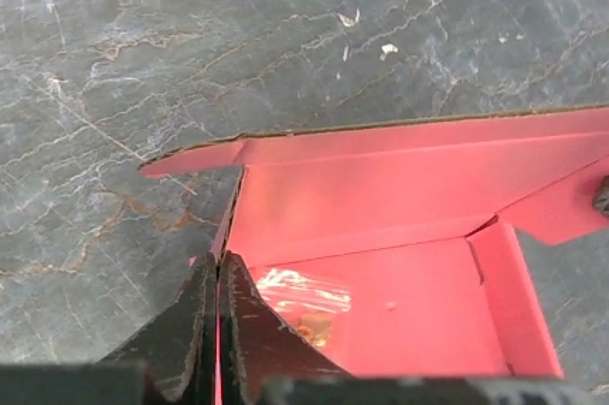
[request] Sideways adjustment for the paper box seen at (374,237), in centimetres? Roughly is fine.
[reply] It comes to 6 cm right.
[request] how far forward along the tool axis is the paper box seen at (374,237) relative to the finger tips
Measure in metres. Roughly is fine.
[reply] Still 0.05 m.
